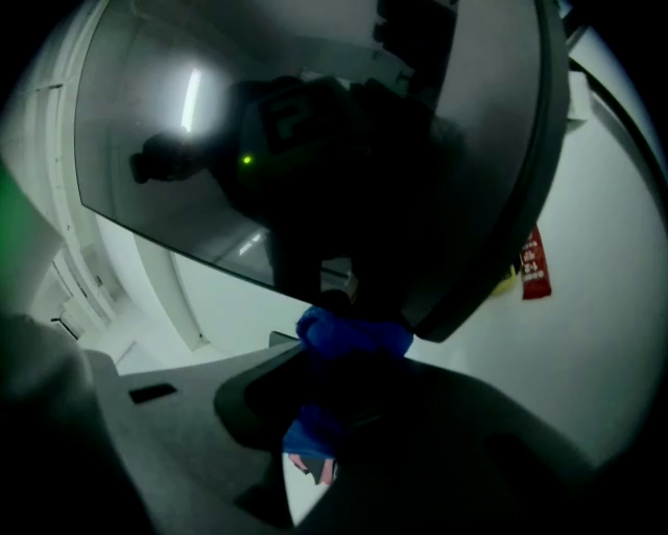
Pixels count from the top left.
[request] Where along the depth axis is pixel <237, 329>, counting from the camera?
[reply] 84 cm.
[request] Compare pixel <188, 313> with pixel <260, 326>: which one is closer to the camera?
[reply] Pixel <260, 326>.
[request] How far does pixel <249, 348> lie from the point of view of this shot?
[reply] 93 cm.
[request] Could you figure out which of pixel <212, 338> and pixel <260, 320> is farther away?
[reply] Pixel <212, 338>.
